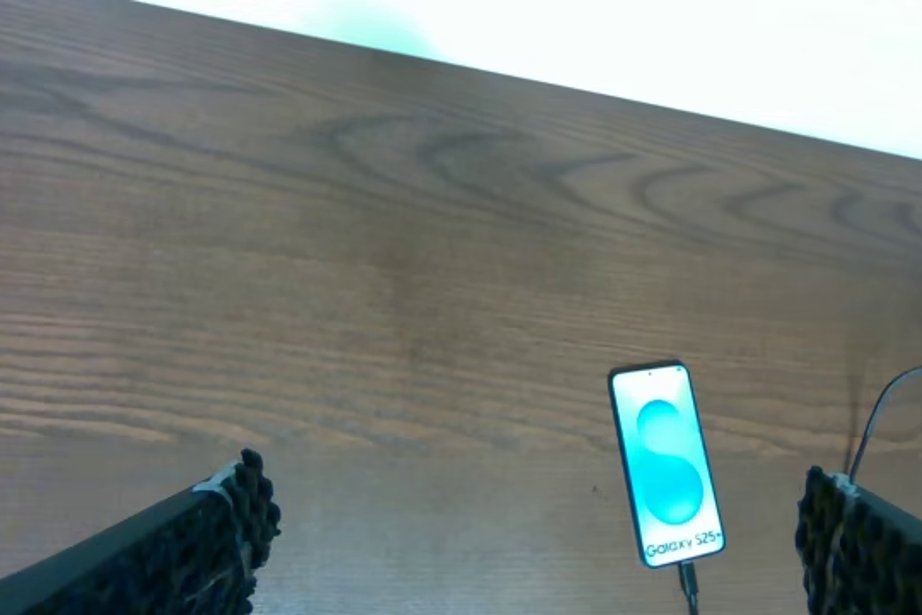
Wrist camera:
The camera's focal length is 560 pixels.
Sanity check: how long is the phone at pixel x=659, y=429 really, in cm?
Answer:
16.0
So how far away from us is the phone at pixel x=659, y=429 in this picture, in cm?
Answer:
47.0
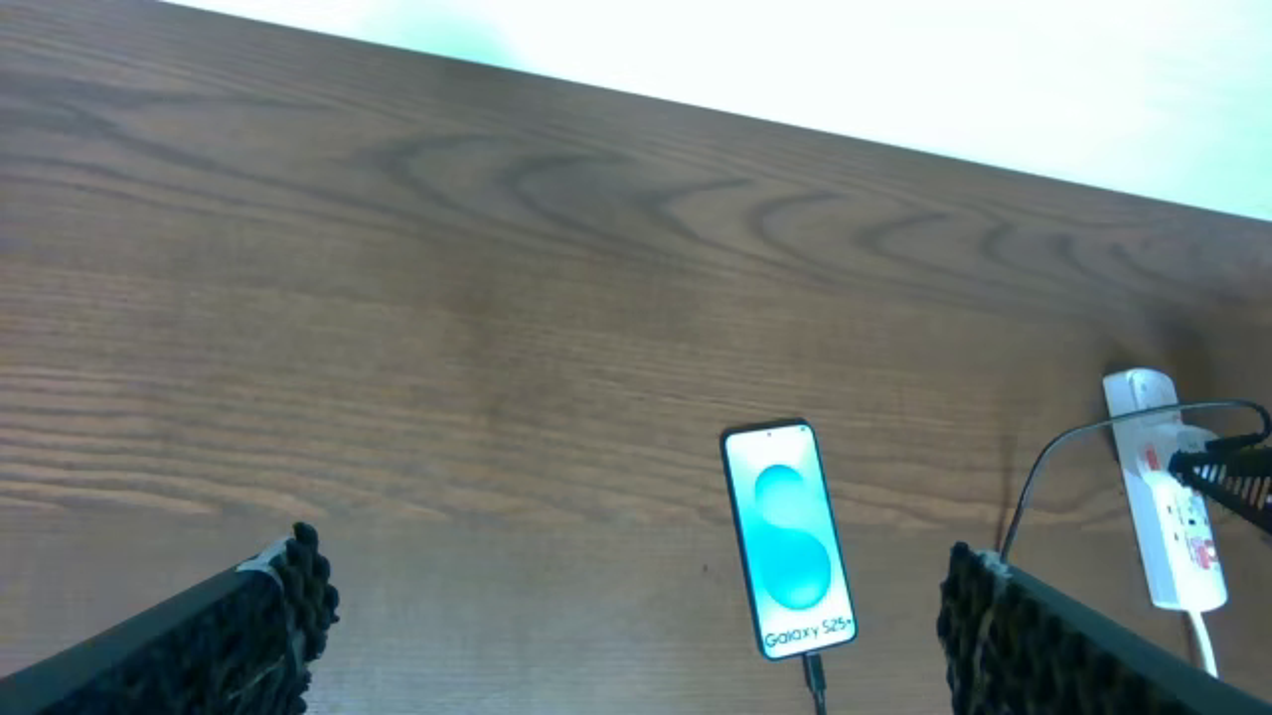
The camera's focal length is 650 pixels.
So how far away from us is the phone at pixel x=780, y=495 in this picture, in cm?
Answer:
47.1
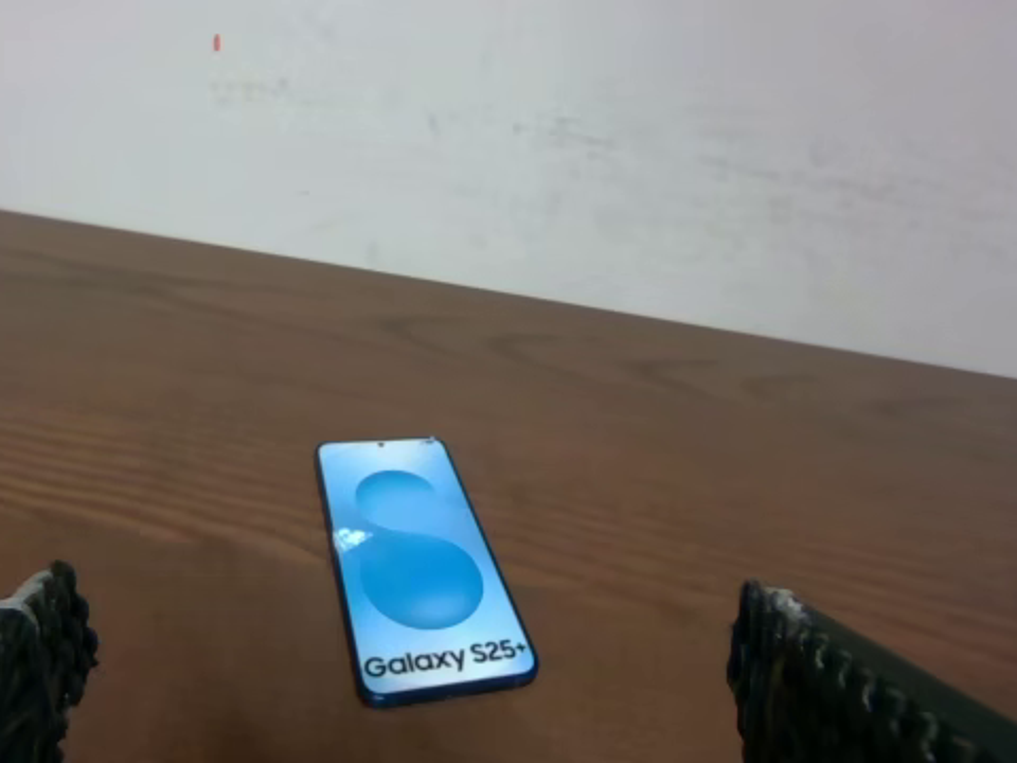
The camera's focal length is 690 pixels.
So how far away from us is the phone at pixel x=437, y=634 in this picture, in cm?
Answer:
28.6
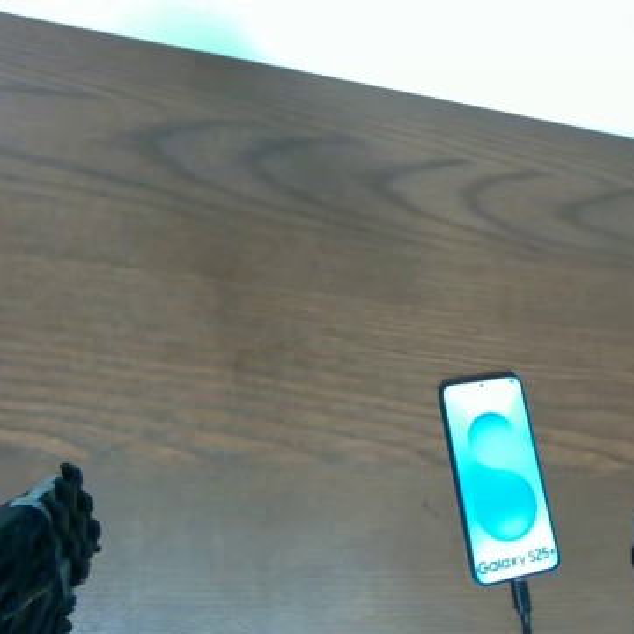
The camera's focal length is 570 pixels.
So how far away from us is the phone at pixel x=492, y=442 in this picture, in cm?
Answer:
47.1
